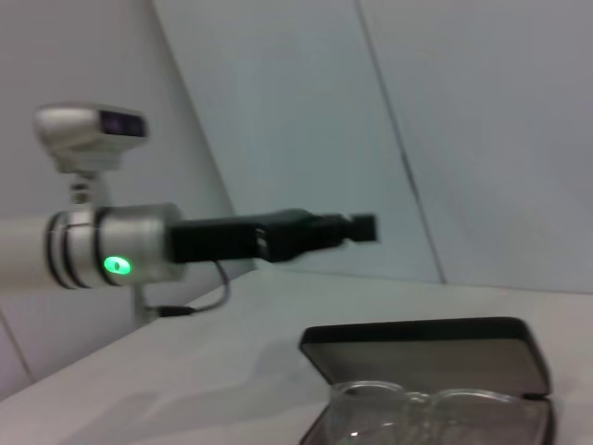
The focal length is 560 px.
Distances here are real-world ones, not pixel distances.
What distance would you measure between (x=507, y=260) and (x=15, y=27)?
66.6 centimetres

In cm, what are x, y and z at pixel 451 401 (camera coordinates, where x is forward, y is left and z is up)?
(38.5, -10.2, -12.1)

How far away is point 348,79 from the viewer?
61.0cm

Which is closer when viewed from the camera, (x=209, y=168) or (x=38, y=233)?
(x=38, y=233)

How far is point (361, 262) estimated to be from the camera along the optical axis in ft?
2.390

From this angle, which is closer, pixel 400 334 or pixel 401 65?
pixel 400 334

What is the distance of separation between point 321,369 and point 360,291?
274 mm

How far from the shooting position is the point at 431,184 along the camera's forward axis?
585 millimetres

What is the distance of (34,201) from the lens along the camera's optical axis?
754 millimetres

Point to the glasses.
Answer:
(427, 412)

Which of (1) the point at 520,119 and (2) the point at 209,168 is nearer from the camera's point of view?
(1) the point at 520,119

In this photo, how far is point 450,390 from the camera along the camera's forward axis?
380 millimetres

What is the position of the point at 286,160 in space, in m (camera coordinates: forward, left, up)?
(0.756, 0.021, 0.086)

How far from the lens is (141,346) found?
2.447ft

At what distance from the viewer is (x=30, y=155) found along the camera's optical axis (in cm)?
75.0

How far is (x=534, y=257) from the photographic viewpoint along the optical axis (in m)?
0.532

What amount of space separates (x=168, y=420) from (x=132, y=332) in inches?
13.20

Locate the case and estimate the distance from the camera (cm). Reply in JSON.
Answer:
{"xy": [435, 349], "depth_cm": 34.9}

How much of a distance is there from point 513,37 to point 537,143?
0.090 meters
